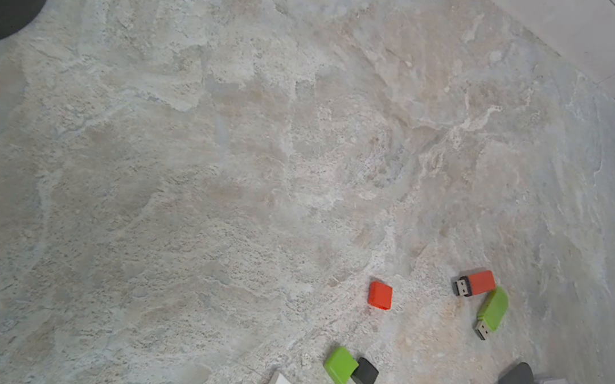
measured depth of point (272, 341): 8.7 in
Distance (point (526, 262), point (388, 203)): 7.5 in
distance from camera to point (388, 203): 12.2 in
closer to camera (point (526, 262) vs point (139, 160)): point (139, 160)
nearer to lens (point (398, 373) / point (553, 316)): point (398, 373)
